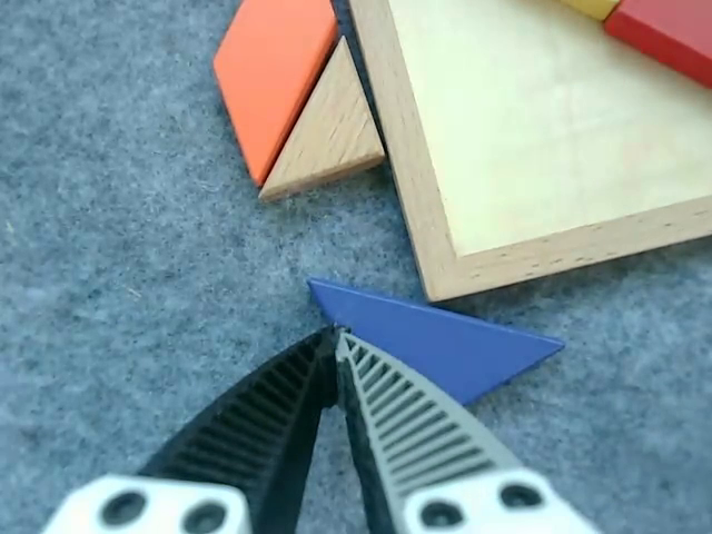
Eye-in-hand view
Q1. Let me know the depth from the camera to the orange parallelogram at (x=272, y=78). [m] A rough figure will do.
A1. 0.13

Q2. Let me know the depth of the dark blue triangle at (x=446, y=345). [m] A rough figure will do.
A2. 0.12

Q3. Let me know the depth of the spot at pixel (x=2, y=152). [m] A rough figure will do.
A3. 0.14

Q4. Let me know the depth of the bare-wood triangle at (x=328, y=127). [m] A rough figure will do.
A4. 0.13

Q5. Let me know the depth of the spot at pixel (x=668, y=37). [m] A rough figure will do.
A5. 0.12

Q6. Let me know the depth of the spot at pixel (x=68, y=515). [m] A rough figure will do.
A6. 0.07

